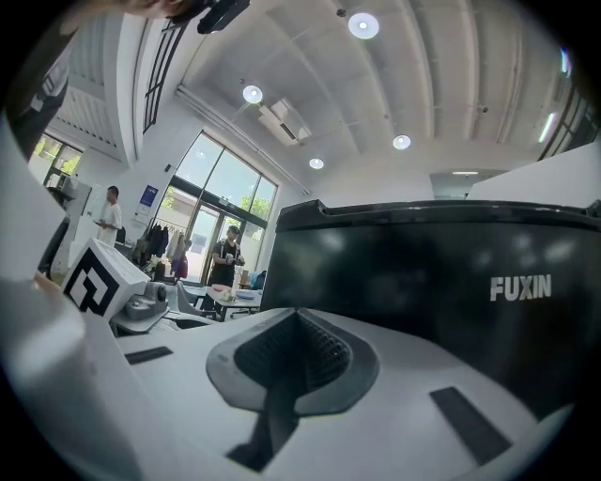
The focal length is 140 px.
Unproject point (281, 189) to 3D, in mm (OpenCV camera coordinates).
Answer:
(-785, -2136, 5838)

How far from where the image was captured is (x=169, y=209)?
2929 mm

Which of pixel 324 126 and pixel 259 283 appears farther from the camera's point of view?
pixel 324 126

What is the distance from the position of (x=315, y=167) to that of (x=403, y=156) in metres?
3.380

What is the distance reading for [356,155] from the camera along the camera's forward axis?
5273 millimetres

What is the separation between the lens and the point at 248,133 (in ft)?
13.177

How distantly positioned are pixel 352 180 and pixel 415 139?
9.898ft

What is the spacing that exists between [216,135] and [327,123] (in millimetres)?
3764

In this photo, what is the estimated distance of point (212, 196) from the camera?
3.897m

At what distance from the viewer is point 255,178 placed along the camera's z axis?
17.228 feet

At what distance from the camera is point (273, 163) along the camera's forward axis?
16.702 ft

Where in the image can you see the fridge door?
(404, 273)

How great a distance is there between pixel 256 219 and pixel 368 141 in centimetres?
532.8

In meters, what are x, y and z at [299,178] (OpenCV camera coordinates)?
(-0.023, -2.776, 6.225)

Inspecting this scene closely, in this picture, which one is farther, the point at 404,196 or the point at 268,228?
the point at 268,228

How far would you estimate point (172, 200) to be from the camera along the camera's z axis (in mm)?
2972

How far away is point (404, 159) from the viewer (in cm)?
410.5
